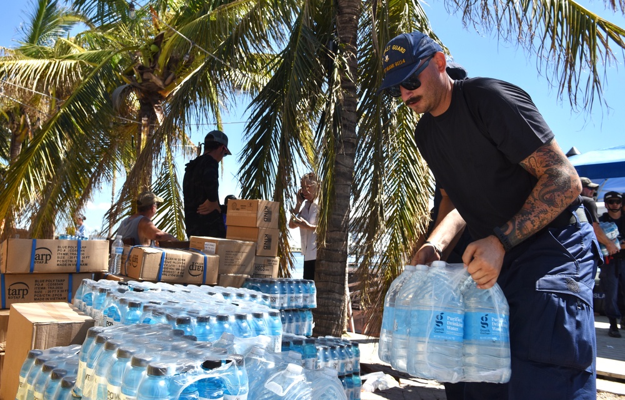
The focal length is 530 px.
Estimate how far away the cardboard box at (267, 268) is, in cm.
569.5
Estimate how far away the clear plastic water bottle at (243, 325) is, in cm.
298.8
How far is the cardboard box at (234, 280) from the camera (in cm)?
528.1
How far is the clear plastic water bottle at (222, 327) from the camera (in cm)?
294.3
